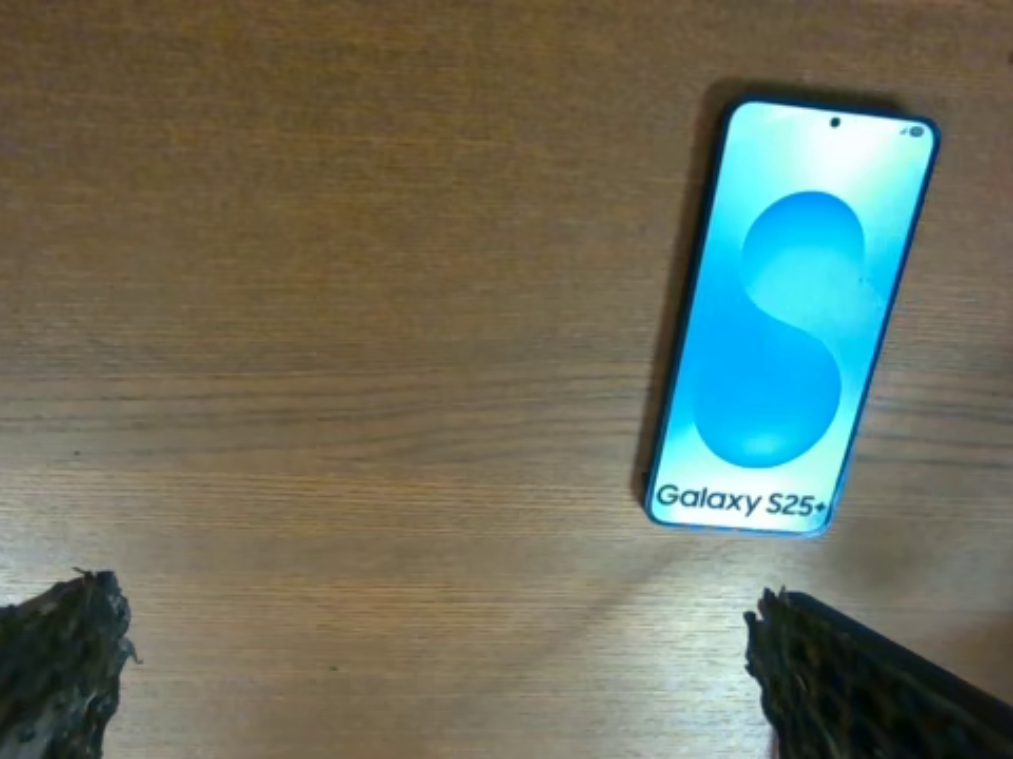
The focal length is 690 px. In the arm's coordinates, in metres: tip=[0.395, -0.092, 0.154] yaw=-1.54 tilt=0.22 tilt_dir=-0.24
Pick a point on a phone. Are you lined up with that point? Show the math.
Phone: at (824, 167)
Going straight down, the gripper lands at: (424, 363)
Gap right in the image ~ 0.136 m
Gap up in the image ~ 0.071 m
Image right, in the arm's axes = (cos(yaw), sin(yaw)) = (cos(-1.54), sin(-1.54)) = (0.031, -1.000)
Image up, in the arm's axes = (-sin(yaw), cos(yaw)) = (1.000, 0.031)
Move = gap right * image right + gap up * image up = 0.136 * (0.031, -1.000) + 0.071 * (1.000, 0.031) = (0.075, -0.134) m
New position = tip + move = (0.395, -0.092) + (0.075, -0.134) = (0.470, -0.226) m
Distance to move = sqrt(0.075**2 + (-0.134)**2) = 0.154 m
Lined up (within 0.02 m)? 0.154 >= 0.02, so no
